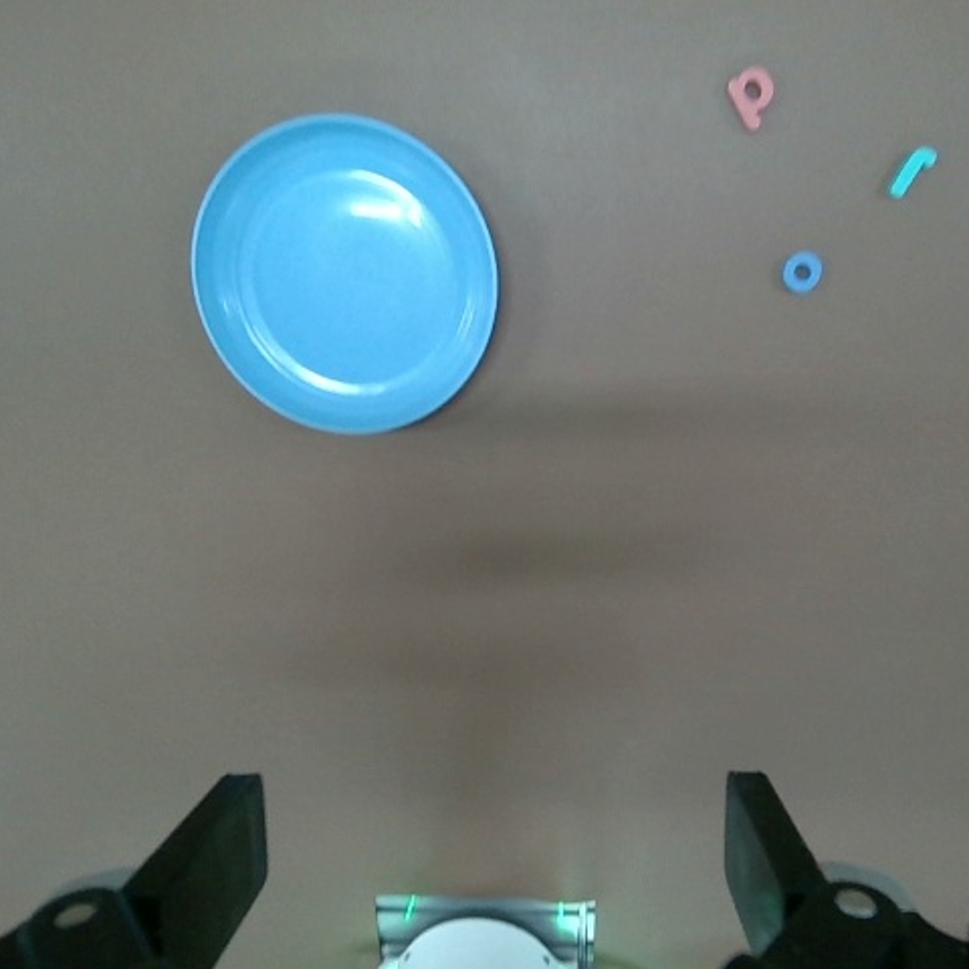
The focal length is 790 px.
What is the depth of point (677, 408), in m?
0.546
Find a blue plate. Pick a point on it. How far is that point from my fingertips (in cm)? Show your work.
Where the fingertips would meet: at (498, 789), depth ~ 16.4 cm
Blue plate: at (342, 271), depth ~ 51.7 cm
Ahead = object depth - fingertip depth = 51.7 - 16.4 = 35.3 cm
Right of the fingertips ~ -12.6 cm
Down from the fingertips ~ -20.9 cm
Straight-line distance = sqrt(ahead**2 + right**2 + down**2) = sqrt(35.3**2 + (-12.6)**2 + (-20.9)**2) = 42.9 cm
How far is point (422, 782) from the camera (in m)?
0.650
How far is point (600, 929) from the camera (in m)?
0.698
